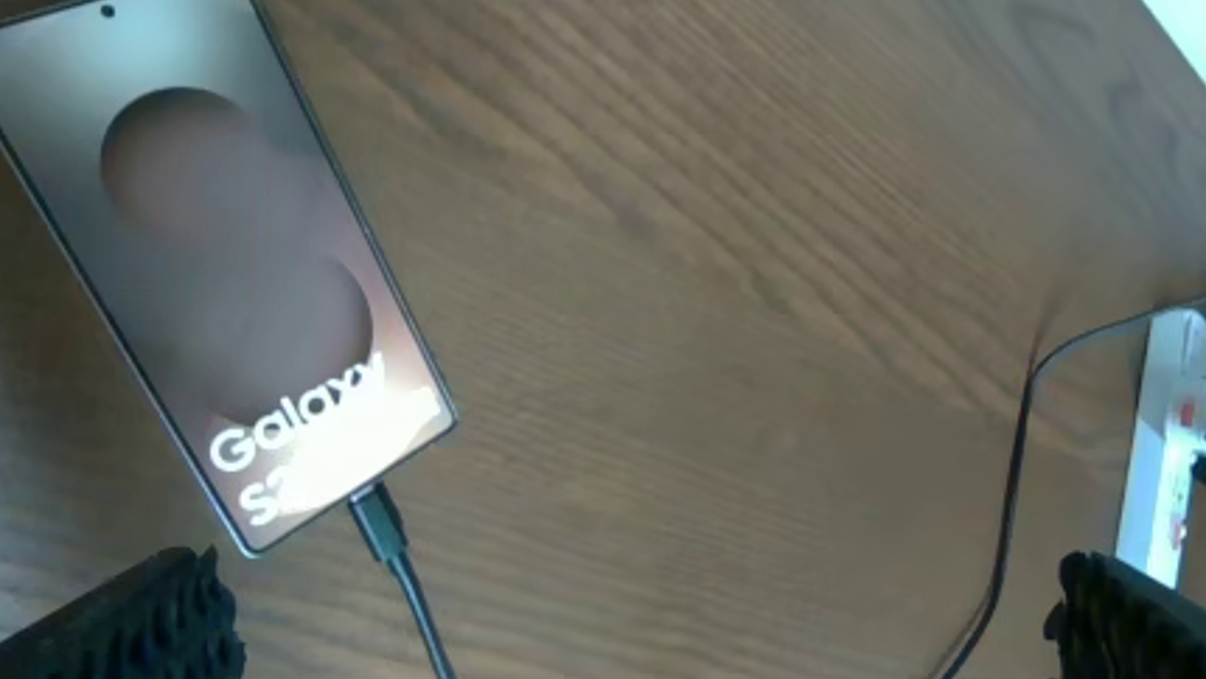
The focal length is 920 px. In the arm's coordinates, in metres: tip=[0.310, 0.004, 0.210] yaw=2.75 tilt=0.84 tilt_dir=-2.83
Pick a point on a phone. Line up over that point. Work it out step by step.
Phone: pixel (133, 85)
Spot straight below the gripper: (174, 423)
Offset right in the image ≈ -0.013 m
Offset up in the image ≈ 0.093 m
Image right, in the arm's axes = (cos(yaw), sin(yaw)) = (cos(2.75), sin(2.75)) = (-0.924, 0.382)
Image up, in the arm's axes = (-sin(yaw), cos(yaw)) = (-0.382, -0.924)
Move = offset right × image right + offset up × image up = -0.013 × (-0.924, 0.382) + 0.093 × (-0.382, -0.924) = (-0.024, -0.091) m
Goal = tip + move = (0.310, 0.004) + (-0.024, -0.091) = (0.286, -0.087) m
Length of the move = √((-0.024)² + (-0.091)²) = 0.094 m
Lined up before the move (within 0.02 m)? 0.094 ≥ 0.02, so no
